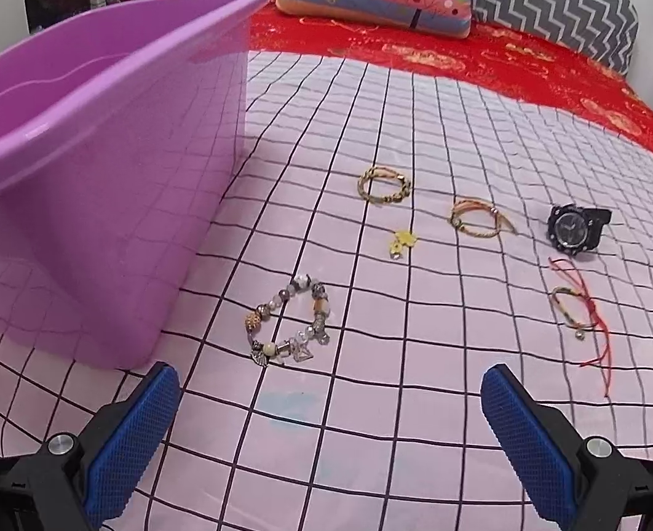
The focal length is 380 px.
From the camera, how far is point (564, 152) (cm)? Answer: 54.1 cm
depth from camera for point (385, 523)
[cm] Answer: 18.6 cm
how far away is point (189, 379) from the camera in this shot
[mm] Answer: 235 mm
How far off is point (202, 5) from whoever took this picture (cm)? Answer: 31.8 cm
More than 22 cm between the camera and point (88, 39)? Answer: yes
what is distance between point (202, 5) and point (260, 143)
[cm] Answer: 18.3 cm
